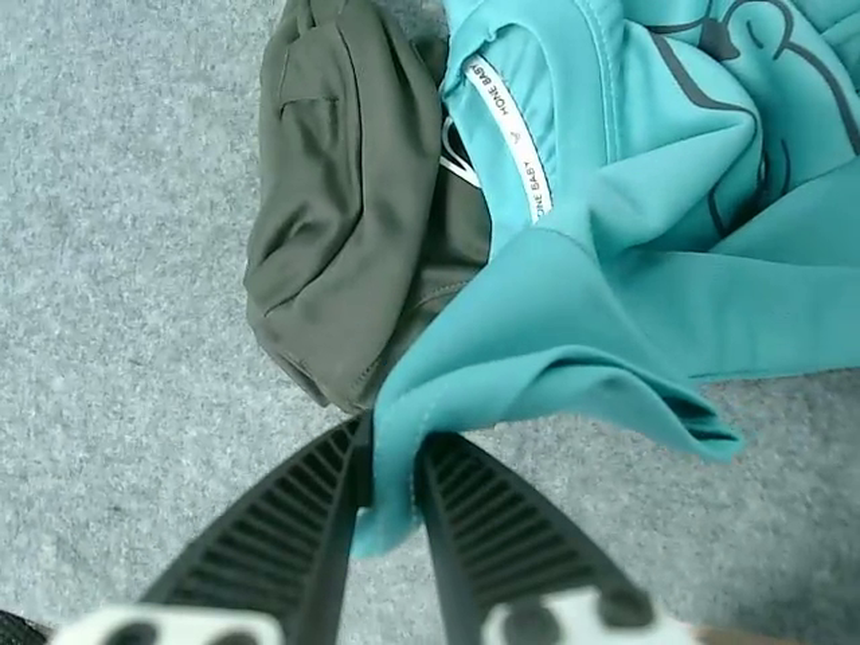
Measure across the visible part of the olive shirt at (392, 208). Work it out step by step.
Physical size ≈ 10.5 cm
Edge pixels: (261, 198), (490, 217)
Size in the image = √((490 - 261)² + (217 - 198)²) = 230 px
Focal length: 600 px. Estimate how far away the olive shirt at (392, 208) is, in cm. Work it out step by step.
Distance from the camera = focal length × physical size / size in the image = 600 × 10.5 / 230 = 27.4 cm
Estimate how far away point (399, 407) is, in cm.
12.4
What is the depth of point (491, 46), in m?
0.237
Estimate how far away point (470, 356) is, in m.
0.133
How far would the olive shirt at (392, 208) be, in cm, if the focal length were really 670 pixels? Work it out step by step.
Distance from the camera = focal length × physical size / size in the image = 670 × 10.5 / 230 = 30.6 cm
